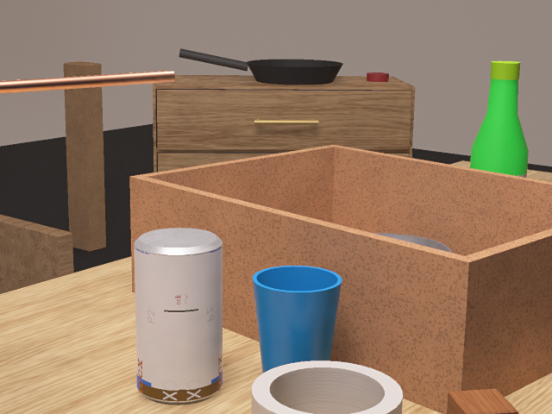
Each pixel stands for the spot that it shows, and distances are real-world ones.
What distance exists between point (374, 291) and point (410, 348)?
5.2cm

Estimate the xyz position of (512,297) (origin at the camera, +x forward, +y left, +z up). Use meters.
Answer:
(0.723, -0.178, -0.069)

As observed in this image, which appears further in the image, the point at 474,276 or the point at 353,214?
the point at 353,214

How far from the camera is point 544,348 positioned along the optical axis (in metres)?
0.773

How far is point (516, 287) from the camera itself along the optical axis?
724 mm

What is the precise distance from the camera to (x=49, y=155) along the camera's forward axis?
5.567 m

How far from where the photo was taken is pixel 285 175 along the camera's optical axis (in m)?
1.088

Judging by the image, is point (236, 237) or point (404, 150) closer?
point (236, 237)

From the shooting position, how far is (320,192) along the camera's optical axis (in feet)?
3.726

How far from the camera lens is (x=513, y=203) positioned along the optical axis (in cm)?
97.4

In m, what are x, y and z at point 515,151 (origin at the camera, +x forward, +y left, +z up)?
(1.001, -0.250, 0.058)

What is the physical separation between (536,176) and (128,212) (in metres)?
2.843

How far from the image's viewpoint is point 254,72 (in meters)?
2.339

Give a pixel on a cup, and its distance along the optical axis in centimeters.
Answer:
(295,314), 69.9 centimeters

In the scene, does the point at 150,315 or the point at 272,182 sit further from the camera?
the point at 272,182

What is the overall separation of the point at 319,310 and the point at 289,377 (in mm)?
62

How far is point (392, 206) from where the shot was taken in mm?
1090

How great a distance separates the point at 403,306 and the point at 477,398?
0.106 m
